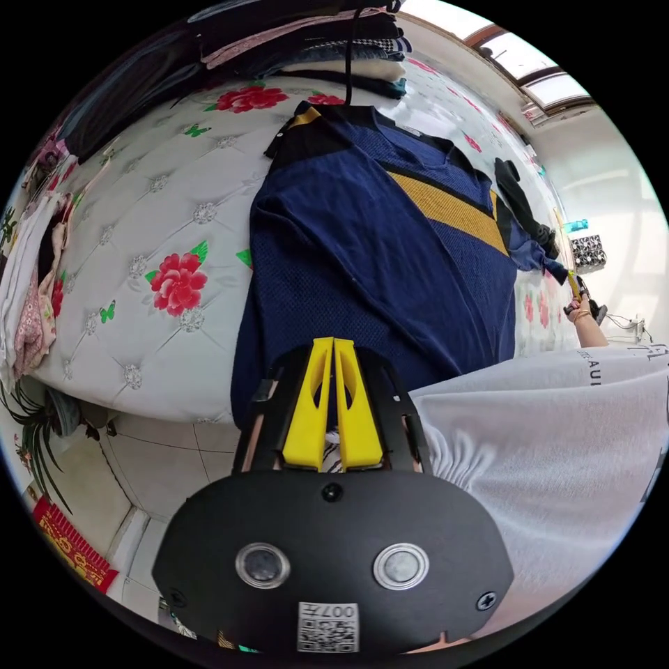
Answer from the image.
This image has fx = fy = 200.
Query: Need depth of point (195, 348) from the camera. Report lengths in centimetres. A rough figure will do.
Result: Looks like 24 cm.
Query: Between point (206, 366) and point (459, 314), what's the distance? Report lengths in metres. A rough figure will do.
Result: Just about 0.47 m.
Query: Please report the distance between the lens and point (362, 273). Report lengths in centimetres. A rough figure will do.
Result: Roughly 30 cm.
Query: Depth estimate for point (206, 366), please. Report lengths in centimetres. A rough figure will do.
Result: The depth is 25 cm.
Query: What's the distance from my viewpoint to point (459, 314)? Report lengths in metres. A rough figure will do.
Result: Around 0.36 m.
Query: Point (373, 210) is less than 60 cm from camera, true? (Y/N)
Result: Y.
